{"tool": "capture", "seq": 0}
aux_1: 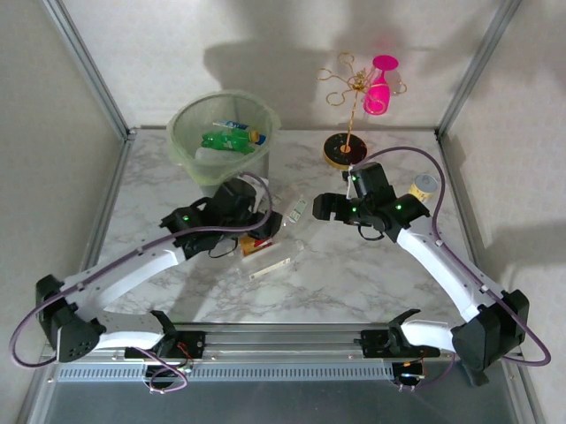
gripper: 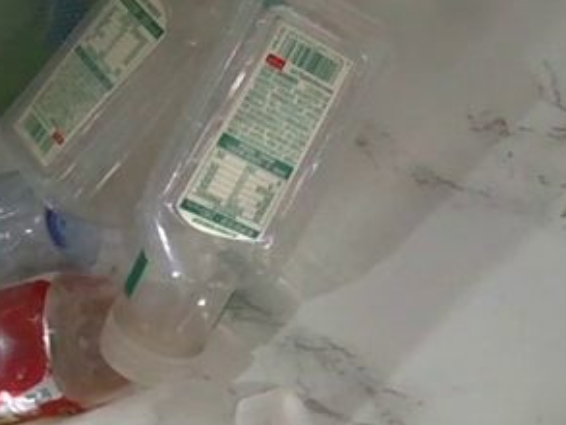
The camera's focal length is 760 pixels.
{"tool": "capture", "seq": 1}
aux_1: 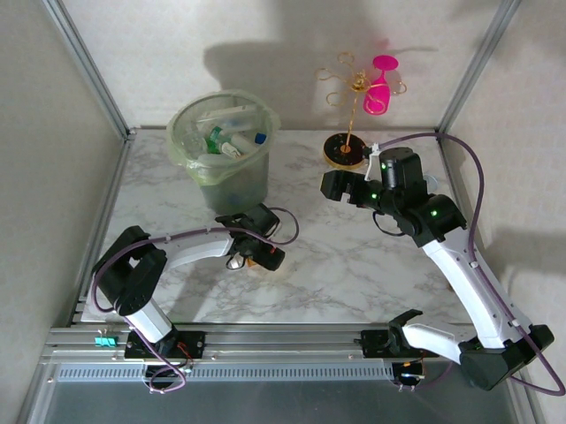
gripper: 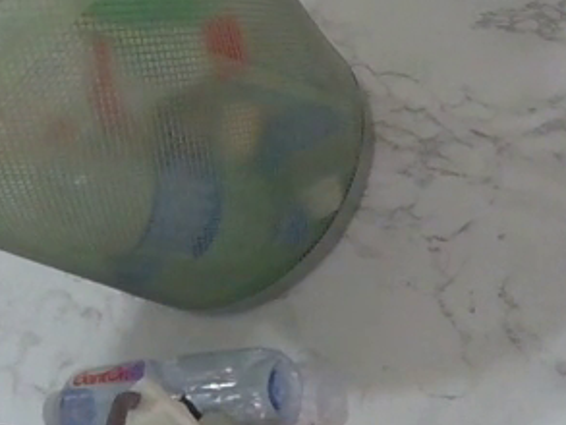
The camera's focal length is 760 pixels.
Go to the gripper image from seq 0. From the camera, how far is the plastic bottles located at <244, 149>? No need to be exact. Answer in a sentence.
That's 251 millimeters.
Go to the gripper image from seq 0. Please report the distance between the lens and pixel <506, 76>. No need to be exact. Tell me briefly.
Close to 288 millimeters.
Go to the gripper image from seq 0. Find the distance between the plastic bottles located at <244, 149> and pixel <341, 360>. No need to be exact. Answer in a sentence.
It's about 97 millimeters.
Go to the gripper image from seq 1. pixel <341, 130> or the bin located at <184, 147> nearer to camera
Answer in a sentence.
The bin located at <184, 147> is closest.
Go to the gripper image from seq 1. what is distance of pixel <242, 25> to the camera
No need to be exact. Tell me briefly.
Estimated at 368 millimeters.
